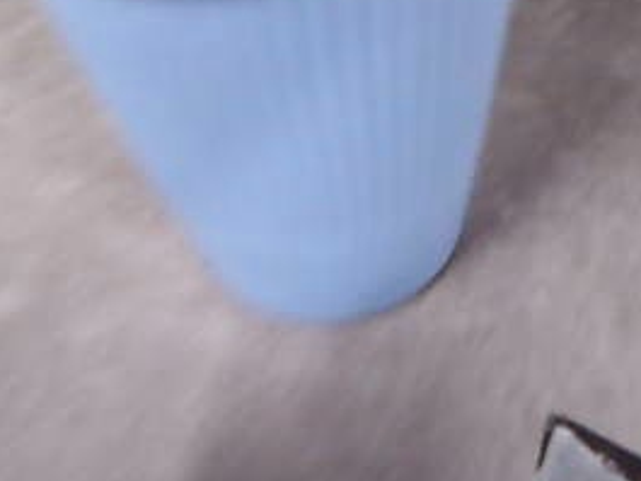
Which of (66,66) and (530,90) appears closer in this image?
(530,90)

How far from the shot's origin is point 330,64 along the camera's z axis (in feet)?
0.476

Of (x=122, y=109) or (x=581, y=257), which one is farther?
(x=581, y=257)

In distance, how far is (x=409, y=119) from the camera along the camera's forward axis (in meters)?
0.164

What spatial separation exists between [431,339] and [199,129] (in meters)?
0.078

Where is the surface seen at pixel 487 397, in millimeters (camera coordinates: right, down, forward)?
(30, 29, 207)

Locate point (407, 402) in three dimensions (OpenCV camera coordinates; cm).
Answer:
(1.6, 3.0, 20.8)

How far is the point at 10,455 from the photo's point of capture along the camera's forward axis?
8.28 inches

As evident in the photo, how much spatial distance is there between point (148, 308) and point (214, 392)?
0.083 ft

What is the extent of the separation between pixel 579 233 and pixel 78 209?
0.350 ft

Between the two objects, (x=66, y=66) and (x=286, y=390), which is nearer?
(x=286, y=390)

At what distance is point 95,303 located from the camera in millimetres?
228

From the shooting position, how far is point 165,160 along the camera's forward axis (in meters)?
0.172

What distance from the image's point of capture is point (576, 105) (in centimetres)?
24.3

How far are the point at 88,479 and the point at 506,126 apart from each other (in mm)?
115

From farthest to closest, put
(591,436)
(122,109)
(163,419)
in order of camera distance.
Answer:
(163,419)
(122,109)
(591,436)

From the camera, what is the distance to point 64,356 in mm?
222

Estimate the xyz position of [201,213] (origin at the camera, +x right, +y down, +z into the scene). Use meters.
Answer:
(-0.020, -0.005, 0.188)

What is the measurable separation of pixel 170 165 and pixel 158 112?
1.7 centimetres

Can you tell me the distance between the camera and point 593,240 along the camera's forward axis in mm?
223

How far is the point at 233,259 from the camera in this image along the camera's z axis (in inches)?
7.99

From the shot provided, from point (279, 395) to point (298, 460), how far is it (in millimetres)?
14

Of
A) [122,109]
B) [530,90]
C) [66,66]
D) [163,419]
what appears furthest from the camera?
[66,66]
